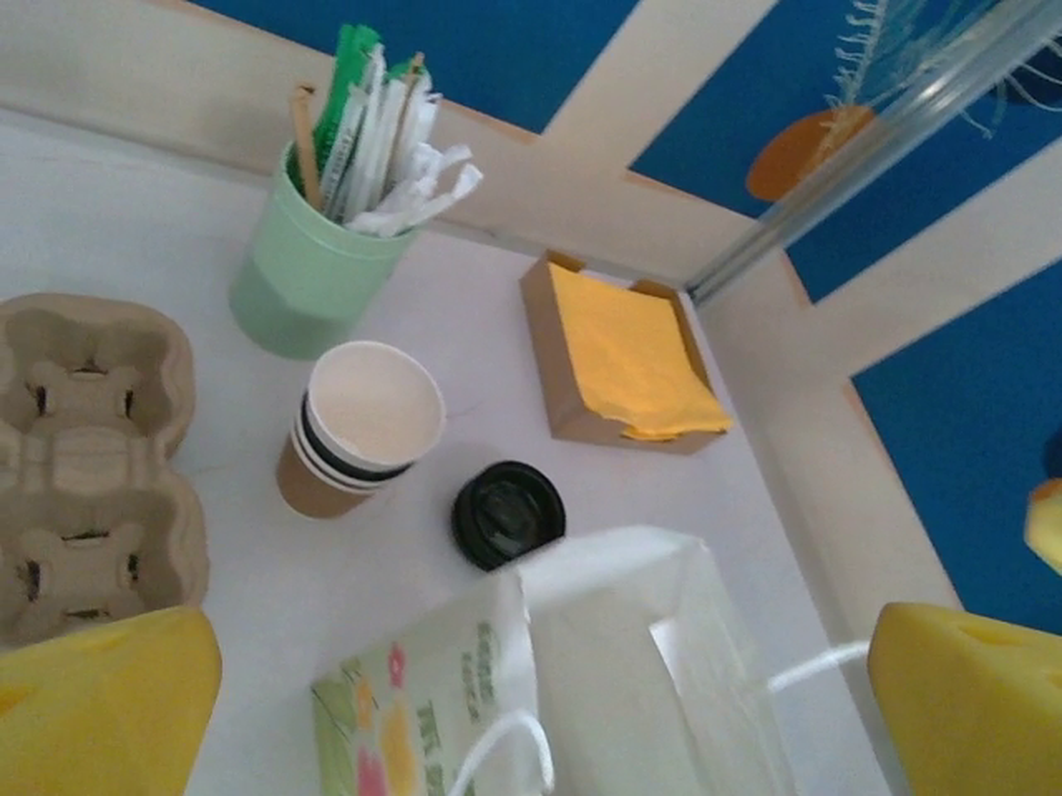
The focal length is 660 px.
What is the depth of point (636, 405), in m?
0.699
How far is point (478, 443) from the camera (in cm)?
60.5
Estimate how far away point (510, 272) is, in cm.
75.3
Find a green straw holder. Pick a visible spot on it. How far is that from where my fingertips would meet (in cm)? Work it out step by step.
Where the fingertips would meet: at (542, 639), depth: about 9.4 cm
Green straw holder: at (307, 267), depth: about 45.6 cm
Forward = object depth - fingertip depth = 45.6 - 9.4 = 36.2 cm
Right of the fingertips: about -15.9 cm
Down from the fingertips: about -12.5 cm
Distance = sqrt(forward^2 + right^2 + down^2) = sqrt(36.2^2 + (-15.9)^2 + (-12.5)^2) = 41.5 cm
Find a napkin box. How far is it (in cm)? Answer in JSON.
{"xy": [623, 352], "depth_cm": 73.5}
